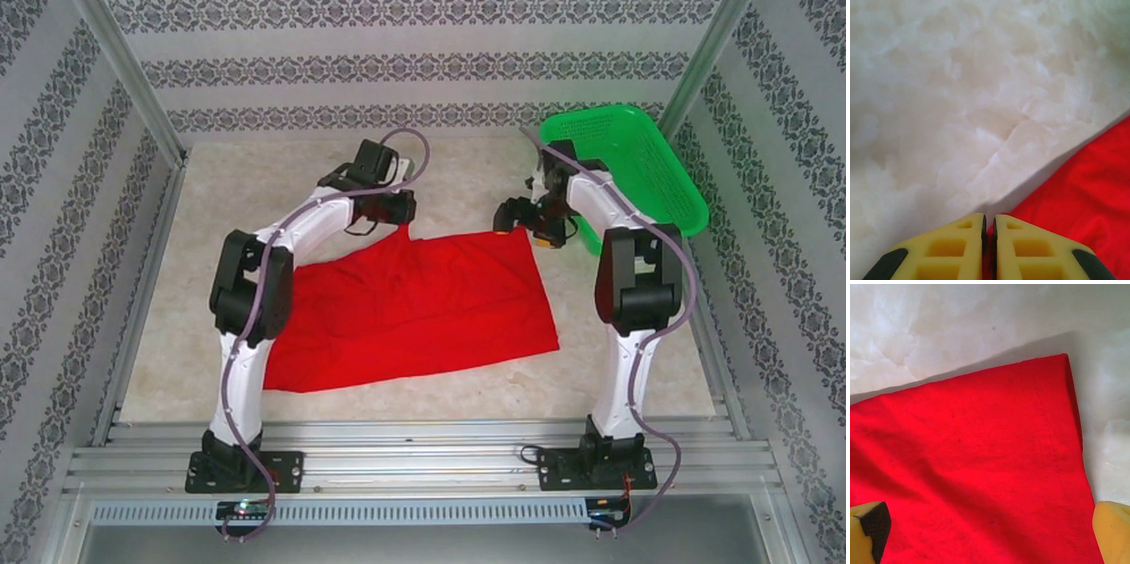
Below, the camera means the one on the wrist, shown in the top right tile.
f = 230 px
Tell me how much farther the gripper must advance to line up with the t-shirt @ (1109, 198). Answer in mm. Just the number.

93

Do you need to move left to be aligned with the t-shirt @ (1109, 198)?

No.

